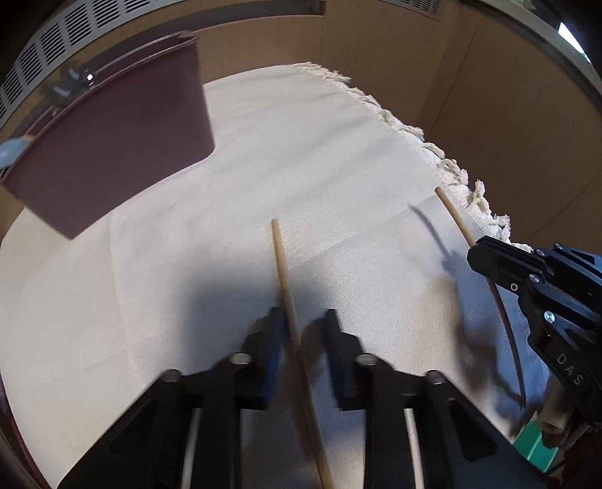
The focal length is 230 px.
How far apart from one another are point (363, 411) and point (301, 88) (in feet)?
1.04

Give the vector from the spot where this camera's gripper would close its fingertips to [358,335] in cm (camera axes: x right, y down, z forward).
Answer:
(3.3, 1.2, -0.5)

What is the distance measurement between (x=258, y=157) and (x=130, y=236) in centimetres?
12.1

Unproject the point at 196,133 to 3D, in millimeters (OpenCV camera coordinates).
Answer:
(-82, -95, 150)

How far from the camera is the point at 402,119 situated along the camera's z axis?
1.828 ft

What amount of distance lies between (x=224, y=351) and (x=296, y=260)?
0.229 feet

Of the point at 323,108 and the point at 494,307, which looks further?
the point at 323,108

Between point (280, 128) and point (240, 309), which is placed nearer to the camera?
point (240, 309)

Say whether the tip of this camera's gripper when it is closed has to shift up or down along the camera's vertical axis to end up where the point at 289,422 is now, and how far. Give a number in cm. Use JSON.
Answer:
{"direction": "down", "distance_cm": 5.8}

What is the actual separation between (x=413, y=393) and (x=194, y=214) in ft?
0.54

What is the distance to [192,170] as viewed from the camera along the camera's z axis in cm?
16.9

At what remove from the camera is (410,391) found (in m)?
0.07

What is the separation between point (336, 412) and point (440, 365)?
0.07 meters

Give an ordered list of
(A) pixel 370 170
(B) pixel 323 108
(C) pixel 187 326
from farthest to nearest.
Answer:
1. (B) pixel 323 108
2. (A) pixel 370 170
3. (C) pixel 187 326

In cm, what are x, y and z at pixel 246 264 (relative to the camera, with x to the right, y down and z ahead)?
(-3.4, 0.6, 13.9)

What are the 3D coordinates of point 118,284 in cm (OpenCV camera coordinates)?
(-13.1, 2.2, 12.6)

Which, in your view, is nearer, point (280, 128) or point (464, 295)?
point (464, 295)

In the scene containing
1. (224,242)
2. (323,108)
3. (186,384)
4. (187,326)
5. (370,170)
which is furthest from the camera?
(323,108)

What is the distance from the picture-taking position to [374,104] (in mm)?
231

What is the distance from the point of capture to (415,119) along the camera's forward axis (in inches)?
23.03

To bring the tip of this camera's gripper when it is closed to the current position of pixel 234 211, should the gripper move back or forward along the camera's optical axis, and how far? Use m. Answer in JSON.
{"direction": "forward", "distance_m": 0.023}

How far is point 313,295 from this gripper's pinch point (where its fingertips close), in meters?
0.01

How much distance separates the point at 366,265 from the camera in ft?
0.47

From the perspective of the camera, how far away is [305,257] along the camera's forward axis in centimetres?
14.3

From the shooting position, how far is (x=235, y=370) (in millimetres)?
72

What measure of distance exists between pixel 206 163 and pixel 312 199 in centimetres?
9.6

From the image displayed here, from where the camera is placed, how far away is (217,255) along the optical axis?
0.459ft
